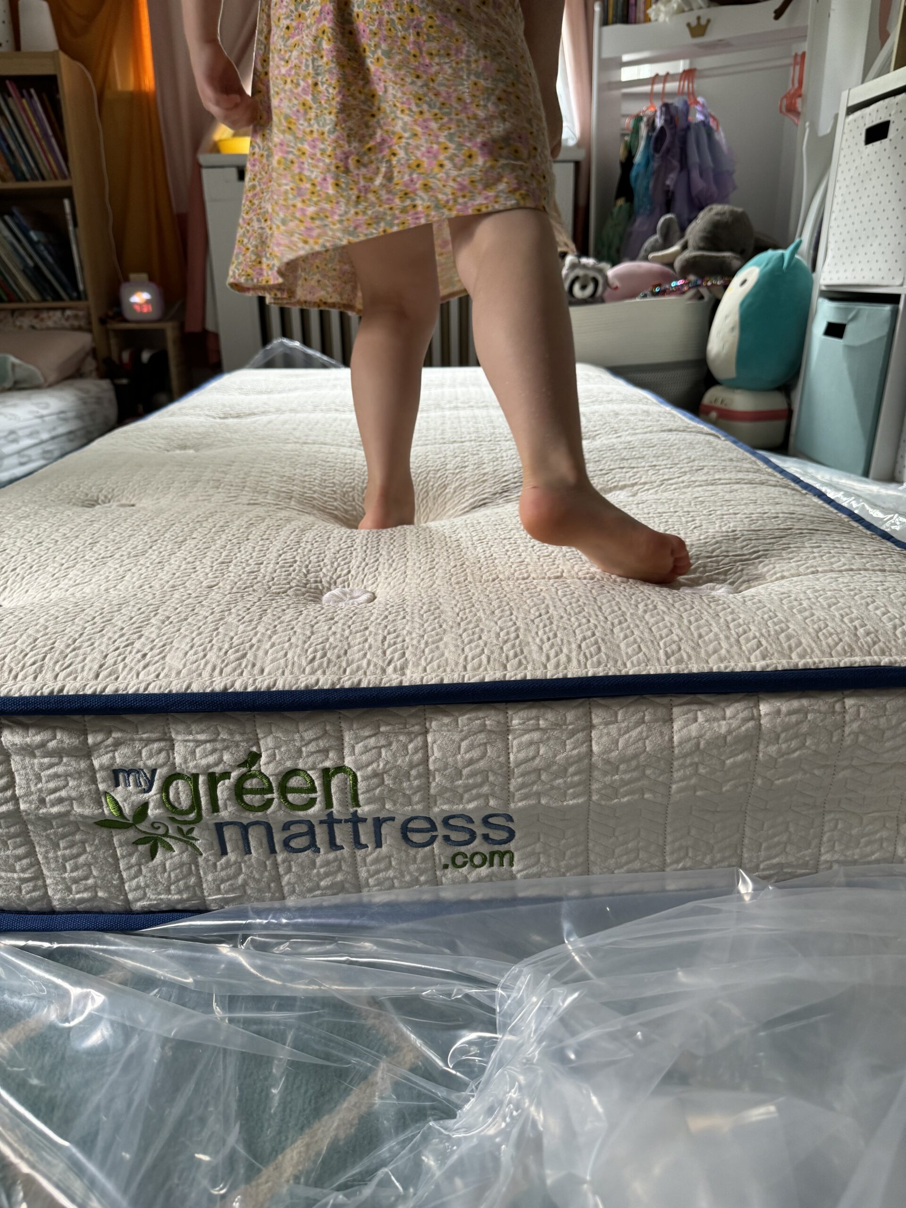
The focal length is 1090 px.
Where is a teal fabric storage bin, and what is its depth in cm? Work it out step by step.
Location: (844, 382)
Endpoints: (831, 465), (858, 301)
Size in the image = sqrt((858 - 831)^2 + (465 - 301)^2) = 166 px
Physical size: about 36.2 cm
Depth = focal length * physical size / size in the image = 1090 * 36.2 / 166 = 237.7 cm
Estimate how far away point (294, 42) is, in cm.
133.2
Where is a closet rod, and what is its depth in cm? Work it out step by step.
Location: (698, 75)
Endpoints: (604, 89), (790, 61)
Size in the image = sqrt((790 - 604)^2 + (89 - 61)^2) = 188 px
Physical size: about 55.0 cm
Depth = focal length * physical size / size in the image = 1090 * 55.0 / 188 = 318.9 cm
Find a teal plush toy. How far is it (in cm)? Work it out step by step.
Location: (762, 322)
Endpoints: (738, 385), (797, 239)
Size in the image = sqrt((797 - 738)^2 + (385 - 239)^2) = 157 px
Physical size: about 37.6 cm
Depth = focal length * physical size / size in the image = 1090 * 37.6 / 157 = 261.0 cm
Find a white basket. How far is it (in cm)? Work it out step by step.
Location: (649, 343)
Endpoints: (572, 319), (706, 361)
Size in the image = sqrt((706 - 572)^2 + (361 - 319)^2) = 140 px
Physical size: about 35.8 cm
Depth = focal length * physical size / size in the image = 1090 * 35.8 / 140 = 278.7 cm
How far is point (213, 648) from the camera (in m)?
1.140
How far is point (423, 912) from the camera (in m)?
1.168
